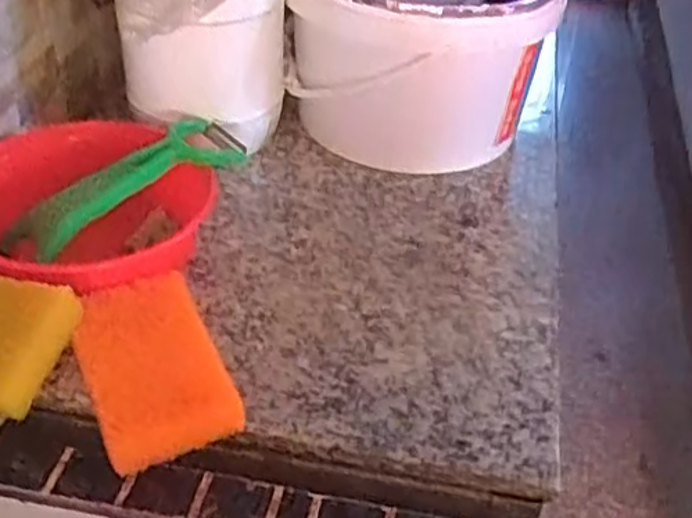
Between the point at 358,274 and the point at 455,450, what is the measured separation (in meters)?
0.166

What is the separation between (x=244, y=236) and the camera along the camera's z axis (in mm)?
626

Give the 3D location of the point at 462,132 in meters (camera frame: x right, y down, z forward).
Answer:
(0.109, -0.119, 0.762)

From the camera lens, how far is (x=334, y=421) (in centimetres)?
48.1

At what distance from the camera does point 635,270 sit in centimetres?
161.2

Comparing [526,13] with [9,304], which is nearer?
[9,304]

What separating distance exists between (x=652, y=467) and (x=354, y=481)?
3.514 ft

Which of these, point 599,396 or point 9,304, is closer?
point 9,304

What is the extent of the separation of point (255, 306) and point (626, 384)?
1.270 metres

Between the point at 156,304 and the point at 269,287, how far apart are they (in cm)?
9.1

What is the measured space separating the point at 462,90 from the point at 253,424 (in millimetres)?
366

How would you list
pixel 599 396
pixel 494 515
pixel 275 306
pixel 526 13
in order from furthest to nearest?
pixel 599 396, pixel 526 13, pixel 275 306, pixel 494 515

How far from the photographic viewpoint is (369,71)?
2.222ft

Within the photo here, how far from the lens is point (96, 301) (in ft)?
1.677

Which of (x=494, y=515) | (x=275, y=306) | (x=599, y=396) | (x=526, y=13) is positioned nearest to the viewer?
(x=494, y=515)

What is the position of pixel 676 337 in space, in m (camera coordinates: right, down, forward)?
(0.707, 0.168, 1.721)

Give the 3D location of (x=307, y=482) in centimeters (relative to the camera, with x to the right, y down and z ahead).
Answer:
(-2.3, 13.2, 48.1)

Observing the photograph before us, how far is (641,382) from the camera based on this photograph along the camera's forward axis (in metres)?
1.673

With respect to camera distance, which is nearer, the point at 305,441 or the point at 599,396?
the point at 305,441

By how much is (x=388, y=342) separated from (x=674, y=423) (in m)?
1.377

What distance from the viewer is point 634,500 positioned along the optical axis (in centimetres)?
136.3

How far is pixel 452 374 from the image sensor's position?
0.518 m

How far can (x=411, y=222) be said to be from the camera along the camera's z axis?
0.650m
